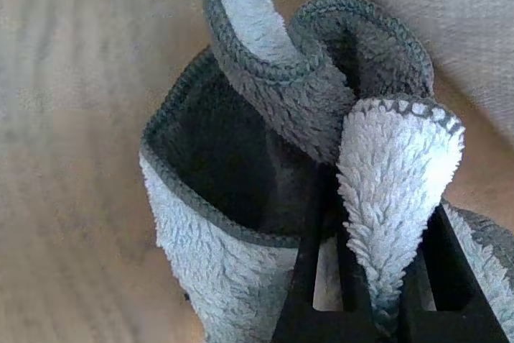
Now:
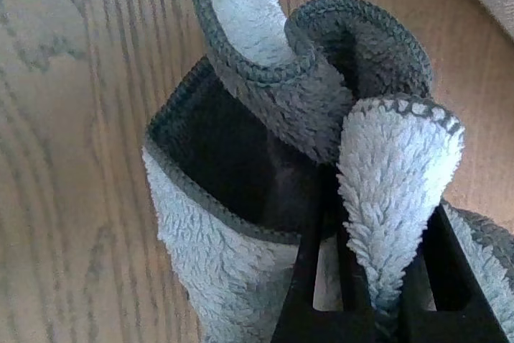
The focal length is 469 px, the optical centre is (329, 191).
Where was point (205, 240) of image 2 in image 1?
moved
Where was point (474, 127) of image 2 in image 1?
out of view
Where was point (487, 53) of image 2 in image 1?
out of view
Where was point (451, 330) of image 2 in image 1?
on the gripper
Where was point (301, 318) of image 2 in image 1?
on the gripper
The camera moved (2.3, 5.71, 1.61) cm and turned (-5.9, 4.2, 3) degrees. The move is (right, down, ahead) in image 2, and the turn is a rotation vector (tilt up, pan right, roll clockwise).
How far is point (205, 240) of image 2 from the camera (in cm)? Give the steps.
Same point in image 1: it moved, so can't triangulate
Estimated depth: about 13.2 cm
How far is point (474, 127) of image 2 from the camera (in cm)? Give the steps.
Same point in image 1: out of view, so can't triangulate
Estimated depth: about 29.1 cm
